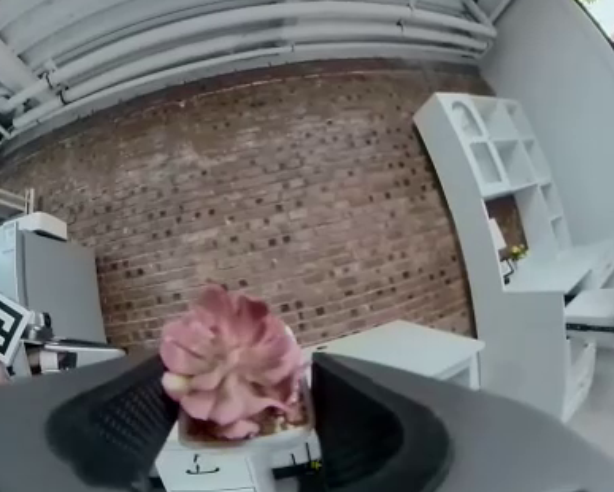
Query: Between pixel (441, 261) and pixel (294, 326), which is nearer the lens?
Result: pixel (294, 326)
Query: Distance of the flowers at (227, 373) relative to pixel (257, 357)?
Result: 1.2 centimeters
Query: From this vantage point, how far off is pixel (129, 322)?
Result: 104.3 centimeters
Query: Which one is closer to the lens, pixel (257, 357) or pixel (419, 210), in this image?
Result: pixel (257, 357)
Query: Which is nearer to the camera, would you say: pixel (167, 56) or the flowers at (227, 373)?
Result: the flowers at (227, 373)
